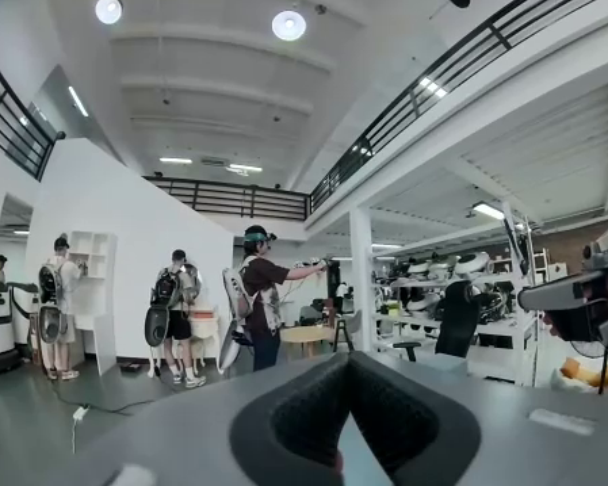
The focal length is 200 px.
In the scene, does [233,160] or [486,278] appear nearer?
[486,278]

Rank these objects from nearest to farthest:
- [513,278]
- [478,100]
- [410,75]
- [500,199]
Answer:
[513,278], [478,100], [500,199], [410,75]

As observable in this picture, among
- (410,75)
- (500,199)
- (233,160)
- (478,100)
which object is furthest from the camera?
(233,160)

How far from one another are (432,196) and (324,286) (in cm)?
366.9

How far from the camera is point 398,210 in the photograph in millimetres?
3459

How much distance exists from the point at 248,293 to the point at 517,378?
6.697 ft

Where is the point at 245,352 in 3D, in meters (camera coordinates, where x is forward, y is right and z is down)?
(2.998, -0.962, 1.693)

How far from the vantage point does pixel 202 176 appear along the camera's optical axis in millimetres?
6363

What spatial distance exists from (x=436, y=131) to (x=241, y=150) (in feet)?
19.384

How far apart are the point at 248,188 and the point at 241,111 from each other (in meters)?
2.140

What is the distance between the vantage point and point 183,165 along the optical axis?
6119 millimetres

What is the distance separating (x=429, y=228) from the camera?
394.2 centimetres

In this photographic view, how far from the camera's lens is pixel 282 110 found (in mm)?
4796

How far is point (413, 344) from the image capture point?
1356mm

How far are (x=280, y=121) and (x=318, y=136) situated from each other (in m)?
1.356

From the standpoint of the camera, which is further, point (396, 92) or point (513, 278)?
point (396, 92)

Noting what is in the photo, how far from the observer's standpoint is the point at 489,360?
44.91 inches

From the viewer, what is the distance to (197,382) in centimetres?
195.6

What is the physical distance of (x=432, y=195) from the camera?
2790 mm

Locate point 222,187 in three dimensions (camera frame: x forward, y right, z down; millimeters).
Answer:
(4429, -1796, -1205)

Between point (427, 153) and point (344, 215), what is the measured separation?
174.7 cm

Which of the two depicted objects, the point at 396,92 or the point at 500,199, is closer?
the point at 500,199

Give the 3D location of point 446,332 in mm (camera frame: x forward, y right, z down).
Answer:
(1185, 1020, 668)
